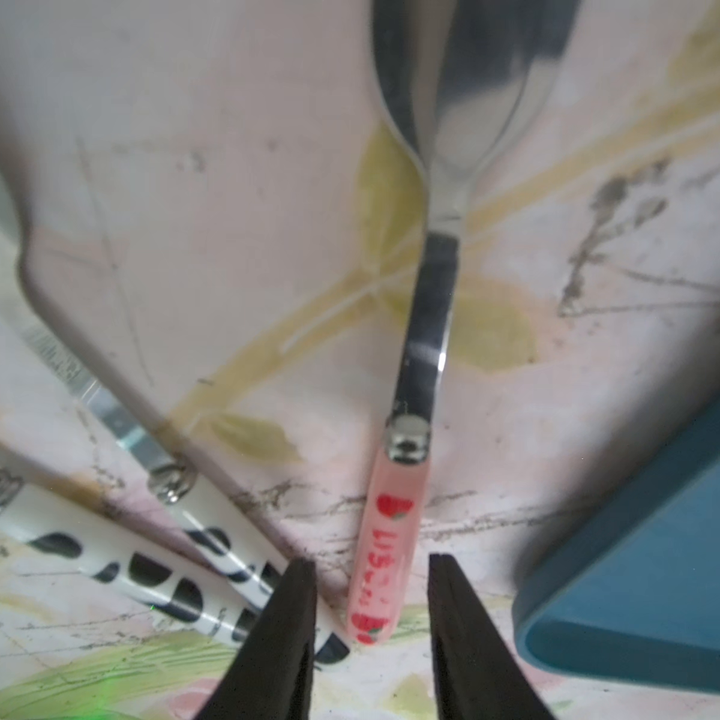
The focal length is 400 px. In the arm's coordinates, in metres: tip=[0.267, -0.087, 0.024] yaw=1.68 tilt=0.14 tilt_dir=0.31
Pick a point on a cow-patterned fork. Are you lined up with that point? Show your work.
Cow-patterned fork: pixel (45, 521)
Spot straight below the gripper: (373, 572)
Error right in the picture ≈ -0.071 m
Error up in the picture ≈ 0.017 m
Picture right, in the arm's axes = (cos(yaw), sin(yaw)) = (cos(1.68), sin(1.68)) = (-0.109, 0.994)
Picture up, in the arm's axes = (-sin(yaw), cos(yaw)) = (-0.994, -0.109)
Move = error right · picture right + error up · picture up = -0.071 · (-0.109, 0.994) + 0.017 · (-0.994, -0.109) = (-0.009, -0.072) m
Goal = tip + move = (0.267, -0.087) + (-0.009, -0.072) = (0.258, -0.159) m
Length of the move = √((-0.009)² + (-0.072)²) = 0.073 m
Lined up (within 0.02 m)? 0.073 ≥ 0.02, so no
